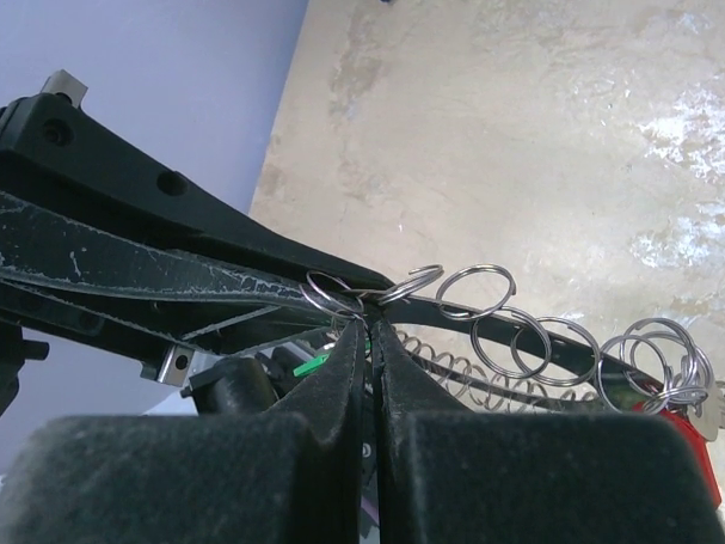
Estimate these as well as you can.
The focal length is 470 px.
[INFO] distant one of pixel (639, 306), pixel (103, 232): pixel (639, 306)
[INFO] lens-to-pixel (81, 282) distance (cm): 13.5
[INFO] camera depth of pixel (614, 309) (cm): 33.8
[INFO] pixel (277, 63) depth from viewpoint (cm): 67.5
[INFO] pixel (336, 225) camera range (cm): 56.0
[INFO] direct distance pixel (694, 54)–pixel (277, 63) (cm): 51.9
